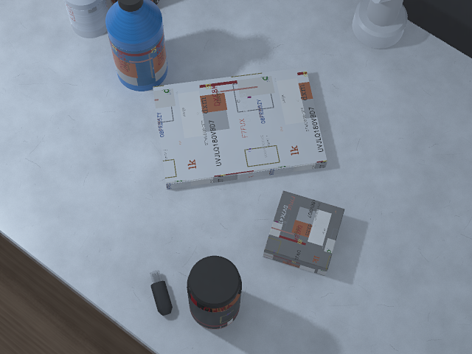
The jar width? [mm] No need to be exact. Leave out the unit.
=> 57
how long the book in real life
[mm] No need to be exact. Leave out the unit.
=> 206
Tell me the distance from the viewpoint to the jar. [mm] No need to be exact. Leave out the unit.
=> 827
